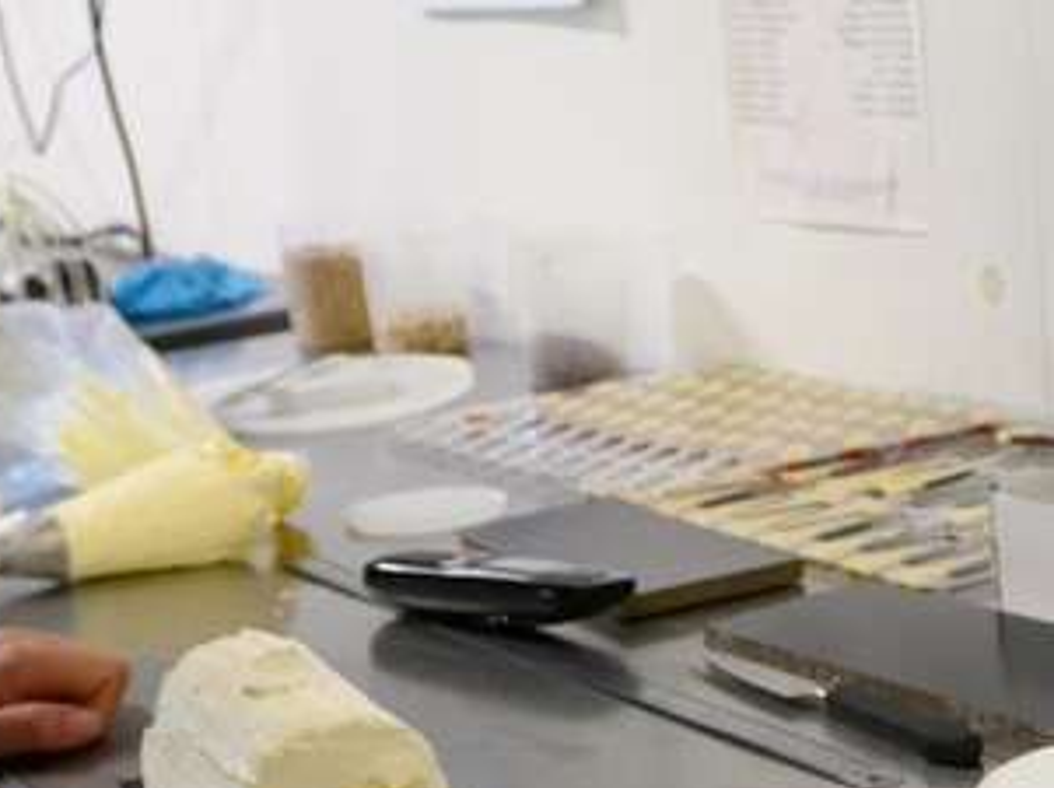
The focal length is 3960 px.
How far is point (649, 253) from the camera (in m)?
2.408
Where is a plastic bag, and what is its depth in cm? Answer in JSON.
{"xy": [54, 401], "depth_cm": 238.0}
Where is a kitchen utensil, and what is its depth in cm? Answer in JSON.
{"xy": [635, 688], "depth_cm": 181.6}
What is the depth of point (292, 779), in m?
1.636
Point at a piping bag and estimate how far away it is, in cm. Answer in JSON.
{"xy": [152, 495], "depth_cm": 209.2}
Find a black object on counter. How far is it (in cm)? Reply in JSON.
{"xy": [642, 555], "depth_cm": 196.0}
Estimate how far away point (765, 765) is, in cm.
171.4
